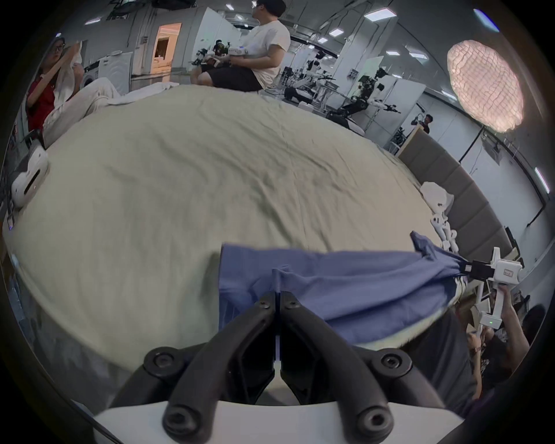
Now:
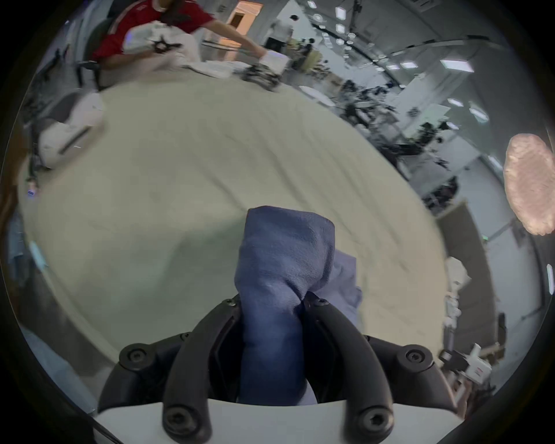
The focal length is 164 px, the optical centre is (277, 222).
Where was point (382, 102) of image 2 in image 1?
[318, 74]
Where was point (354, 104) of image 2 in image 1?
[292, 85]
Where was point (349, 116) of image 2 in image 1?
[290, 98]
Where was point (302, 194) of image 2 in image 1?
[185, 145]
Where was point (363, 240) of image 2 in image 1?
[262, 163]
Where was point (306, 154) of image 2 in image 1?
[199, 121]
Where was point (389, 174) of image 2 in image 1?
[319, 121]
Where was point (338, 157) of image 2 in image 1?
[240, 115]
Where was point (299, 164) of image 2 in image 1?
[189, 128]
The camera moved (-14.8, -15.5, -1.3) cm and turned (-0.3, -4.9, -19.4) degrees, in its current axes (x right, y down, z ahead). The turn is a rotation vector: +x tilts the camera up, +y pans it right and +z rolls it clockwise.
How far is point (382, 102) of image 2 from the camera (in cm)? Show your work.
Same point in image 1: (318, 74)
Lens distortion: too large to triangulate
Depth by eye ≈ 257.3 cm
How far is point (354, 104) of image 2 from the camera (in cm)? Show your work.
Same point in image 1: (292, 85)
Lens distortion: too large to triangulate
Depth by eye ≈ 296.6 cm
